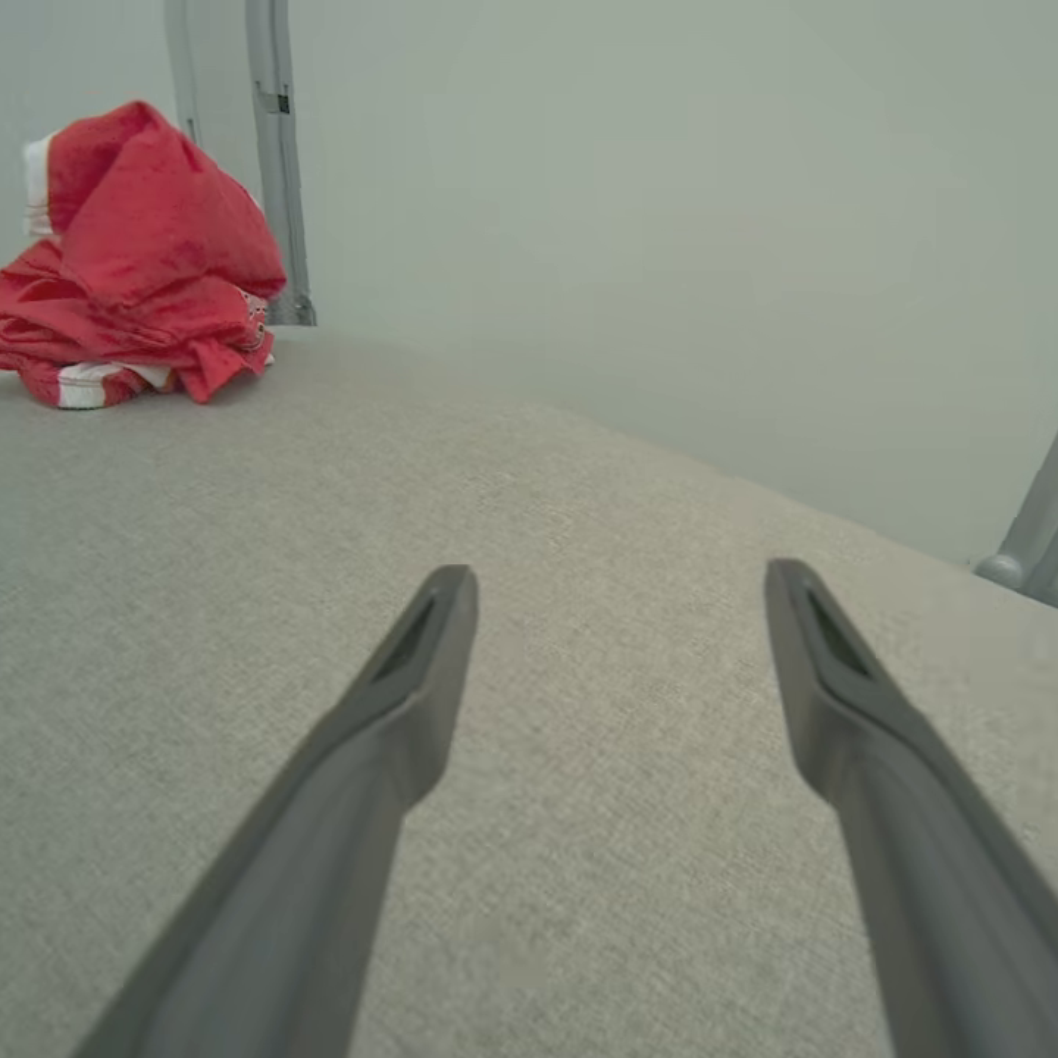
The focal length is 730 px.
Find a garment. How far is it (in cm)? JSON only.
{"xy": [124, 265], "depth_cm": 38.4}
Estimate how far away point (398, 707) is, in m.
0.080
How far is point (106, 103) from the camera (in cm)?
77.4
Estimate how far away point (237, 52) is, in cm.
90.9
